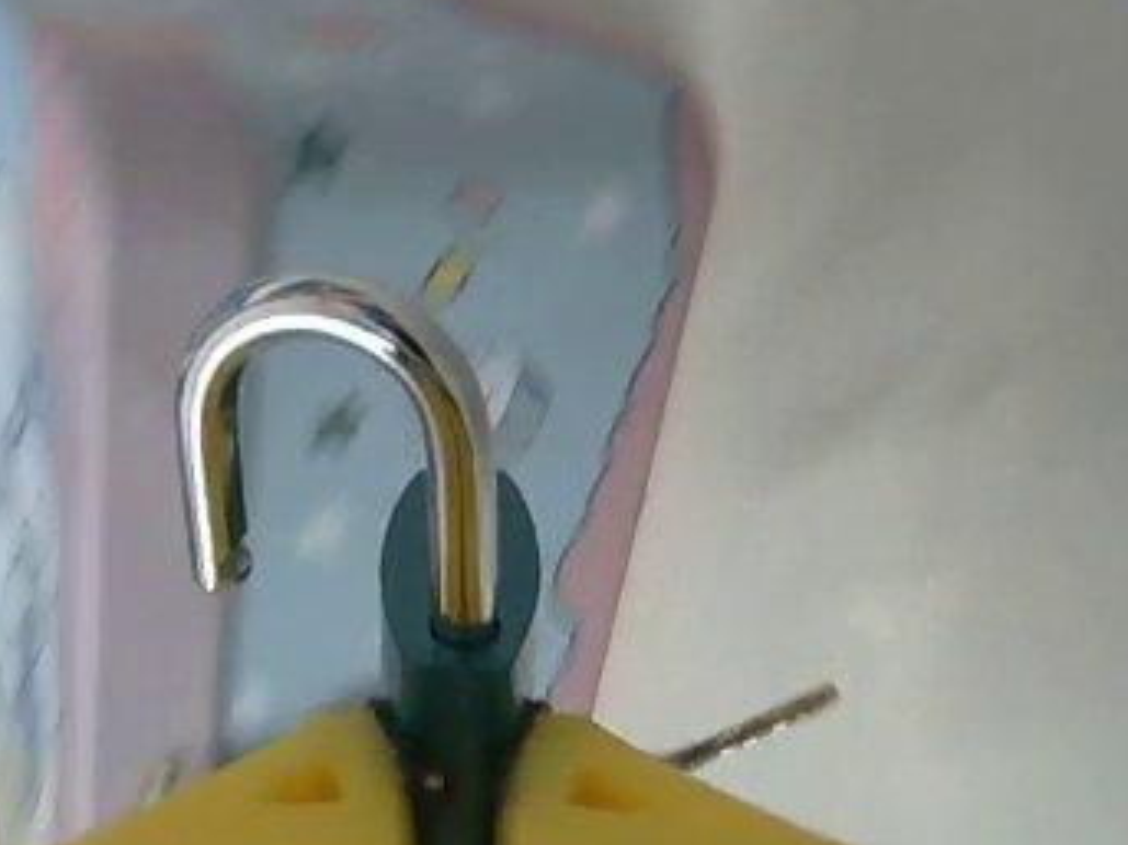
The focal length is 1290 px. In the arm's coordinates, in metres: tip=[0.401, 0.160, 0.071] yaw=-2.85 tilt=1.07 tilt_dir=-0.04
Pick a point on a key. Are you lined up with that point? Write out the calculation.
Key: at (758, 724)
Where the gripper would land if lowered vertically: (999, 630)
Offset right in the image ≈ -0.031 m
Offset up in the image ≈ -0.024 m
Image right, in the arm's axes = (cos(yaw), sin(yaw)) = (cos(-2.85), sin(-2.85)) = (-0.958, -0.287)
Image up, in the arm's axes = (-sin(yaw), cos(yaw)) = (0.287, -0.958)
Move = offset right · image right + offset up · image up = -0.031 · (-0.958, -0.287) + (-0.024) · (0.287, -0.958) = (0.023, 0.032) m
New position = tip + move = (0.401, 0.160) + (0.023, 0.032) = (0.424, 0.192) m
Length of the move = √(0.023² + 0.032²) = 0.039 m
Lined up (within 0.02 m)? 0.039 ≥ 0.02, so no
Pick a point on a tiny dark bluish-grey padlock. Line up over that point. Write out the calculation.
Tiny dark bluish-grey padlock: at (458, 662)
Where the gripper would land if lowered vertically: (999, 630)
Offset right in the image ≈ 0.008 m, after correcting for the viewing angle (in raw pixels, the point is left of the landing spot)
Offset up in the image ≈ 0.014 m, after correcting for the viewing angle (in raw pixels, the point is below the landing spot)
Image right, in the arm's axes = (cos(yaw), sin(yaw)) = (cos(-2.85), sin(-2.85)) = (-0.958, -0.287)
Image up, in the arm's axes = (-sin(yaw), cos(yaw)) = (0.287, -0.958)
Move = offset right · image right + offset up · image up = 0.008 · (-0.958, -0.287) + 0.014 · (0.287, -0.958) = (-0.004, -0.016) m
New position = tip + move = (0.401, 0.160) + (-0.004, -0.016) = (0.397, 0.144) m
Length of the move = √((-0.004)² + (-0.016)²) = 0.016 m
Lined up to begin with (within 0.02 m)? 0.016 < 0.02, so yes
